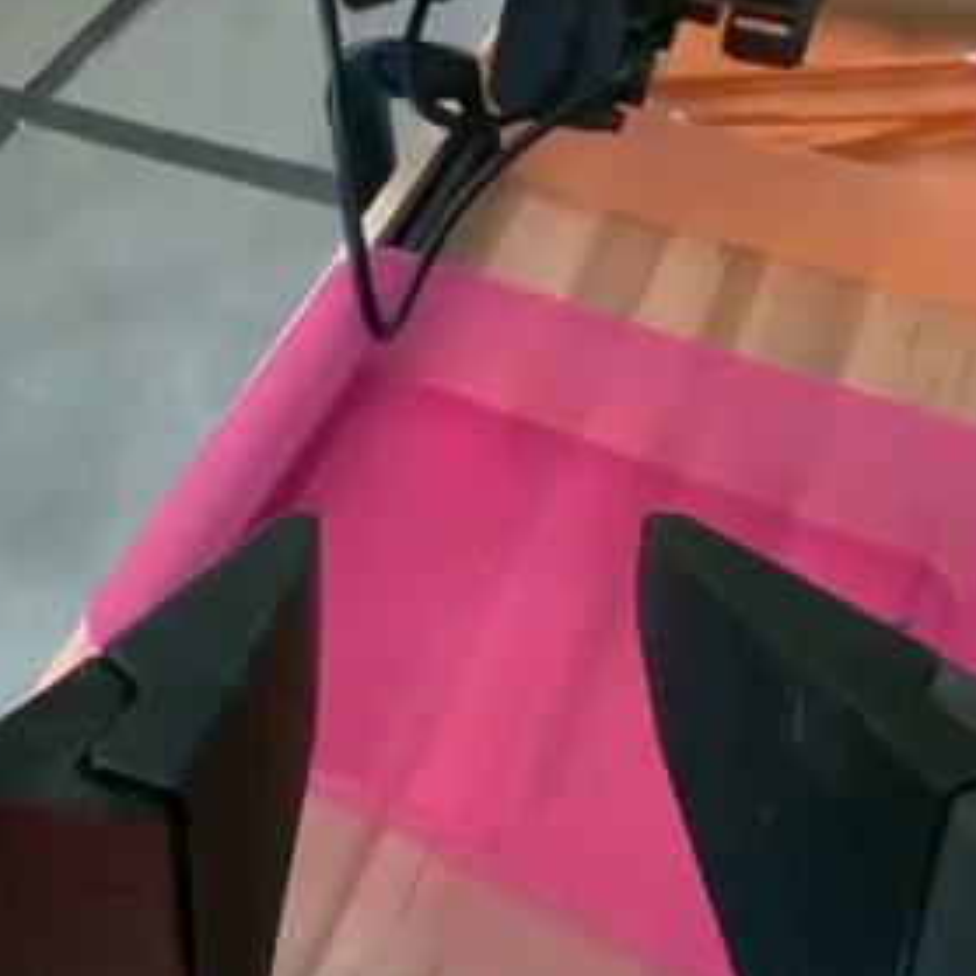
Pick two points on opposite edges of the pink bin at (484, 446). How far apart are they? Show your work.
Real size ≈ 19.0 cm
Opposite edges: (435, 847), (700, 347)
Apparent size = √((700 - 435)² + (847 - 347)²) = 566 px
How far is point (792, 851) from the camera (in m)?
0.076
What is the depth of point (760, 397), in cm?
39.4
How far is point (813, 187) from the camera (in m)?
0.470
